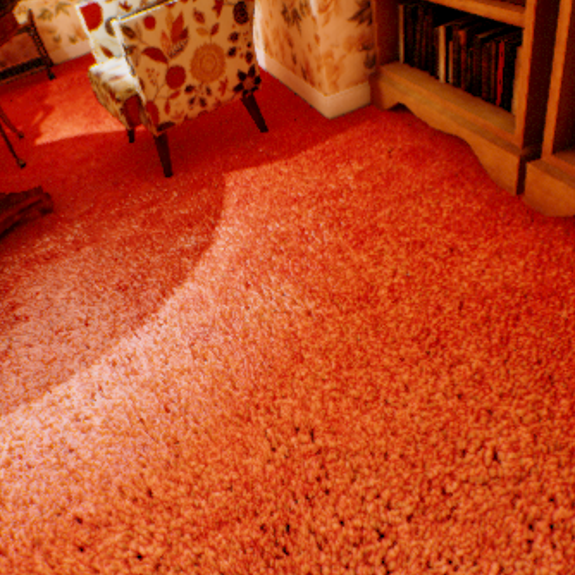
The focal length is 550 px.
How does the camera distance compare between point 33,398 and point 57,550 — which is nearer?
point 57,550

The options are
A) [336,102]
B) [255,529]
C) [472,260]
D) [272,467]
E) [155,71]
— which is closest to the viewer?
[255,529]

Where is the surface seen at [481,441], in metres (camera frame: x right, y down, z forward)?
(0.55, 0.45, 1.61)

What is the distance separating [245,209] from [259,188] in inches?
8.2

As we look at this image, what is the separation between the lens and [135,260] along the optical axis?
107 inches

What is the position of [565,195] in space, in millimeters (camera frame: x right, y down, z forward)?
(1016, -327, 2173)

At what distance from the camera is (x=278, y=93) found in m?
4.06

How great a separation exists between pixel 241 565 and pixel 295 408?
20.8 inches

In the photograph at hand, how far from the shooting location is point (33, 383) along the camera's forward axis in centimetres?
215

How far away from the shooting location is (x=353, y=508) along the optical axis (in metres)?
1.49

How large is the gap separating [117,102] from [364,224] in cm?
154

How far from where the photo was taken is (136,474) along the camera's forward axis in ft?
5.57

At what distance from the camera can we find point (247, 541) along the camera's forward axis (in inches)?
57.6

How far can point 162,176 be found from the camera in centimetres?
343

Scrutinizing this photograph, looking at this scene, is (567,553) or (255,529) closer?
(567,553)

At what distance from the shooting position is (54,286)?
2.70 meters

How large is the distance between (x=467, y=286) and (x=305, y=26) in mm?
2027

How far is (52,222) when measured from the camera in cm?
325

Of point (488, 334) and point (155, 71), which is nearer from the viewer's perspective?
point (488, 334)

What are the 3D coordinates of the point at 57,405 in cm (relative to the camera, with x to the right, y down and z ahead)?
(-89, 46, 203)

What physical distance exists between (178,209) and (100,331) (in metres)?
0.97

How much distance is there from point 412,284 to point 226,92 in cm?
169

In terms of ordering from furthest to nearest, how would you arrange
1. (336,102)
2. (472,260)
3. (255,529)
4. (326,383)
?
(336,102) > (472,260) > (326,383) > (255,529)
